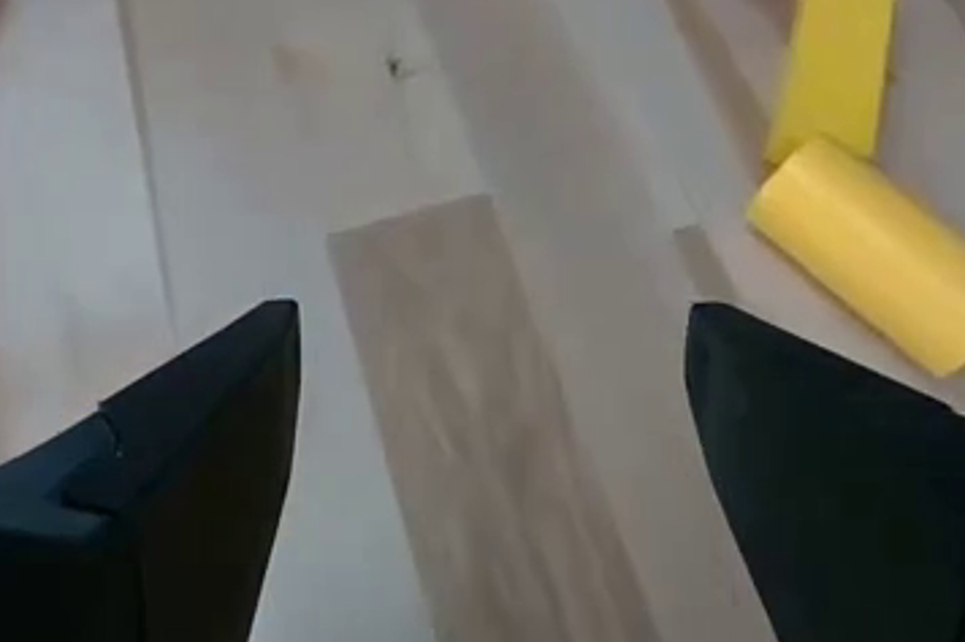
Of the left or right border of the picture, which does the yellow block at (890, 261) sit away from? left
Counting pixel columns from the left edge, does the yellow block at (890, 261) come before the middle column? no
